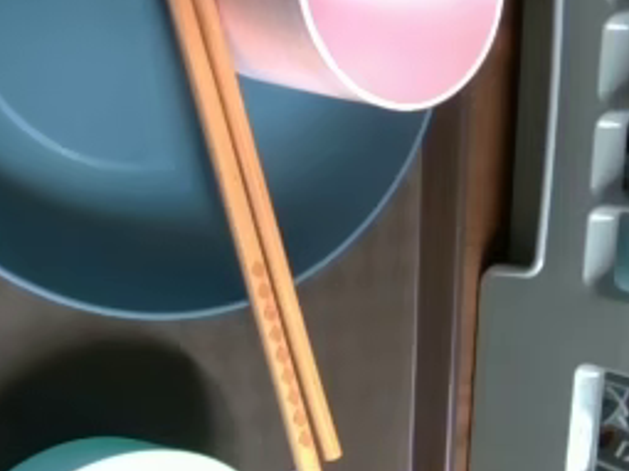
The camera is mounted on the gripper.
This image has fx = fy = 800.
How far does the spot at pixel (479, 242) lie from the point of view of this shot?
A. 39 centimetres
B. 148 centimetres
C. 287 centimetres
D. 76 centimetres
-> A
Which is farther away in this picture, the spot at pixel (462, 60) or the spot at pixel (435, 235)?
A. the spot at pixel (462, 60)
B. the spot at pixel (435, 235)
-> B
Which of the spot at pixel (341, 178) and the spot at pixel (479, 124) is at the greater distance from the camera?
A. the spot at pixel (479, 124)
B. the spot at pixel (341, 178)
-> A
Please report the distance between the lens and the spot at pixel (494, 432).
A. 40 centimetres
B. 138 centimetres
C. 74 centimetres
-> A
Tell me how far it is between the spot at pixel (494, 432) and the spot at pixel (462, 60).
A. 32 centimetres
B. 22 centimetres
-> B
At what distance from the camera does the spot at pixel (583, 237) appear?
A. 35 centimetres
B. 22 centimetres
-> A
